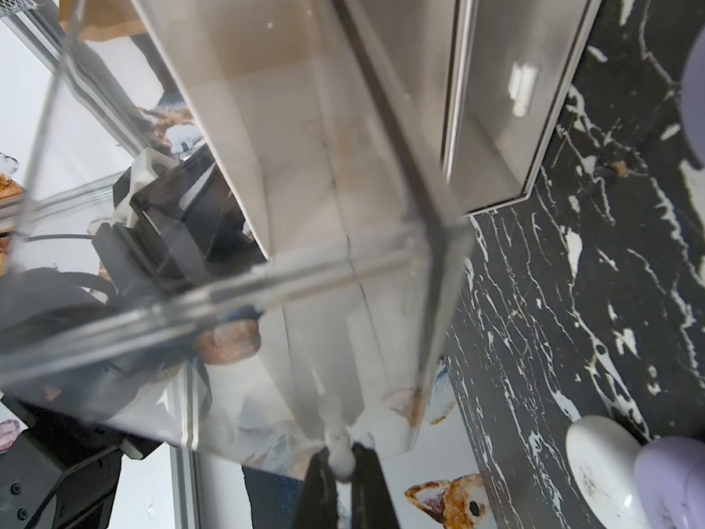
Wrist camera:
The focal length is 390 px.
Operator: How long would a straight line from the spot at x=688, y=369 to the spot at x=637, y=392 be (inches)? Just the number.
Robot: 1.4
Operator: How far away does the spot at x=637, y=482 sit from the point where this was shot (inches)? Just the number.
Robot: 6.1
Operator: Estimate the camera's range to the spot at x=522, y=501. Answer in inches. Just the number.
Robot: 14.6
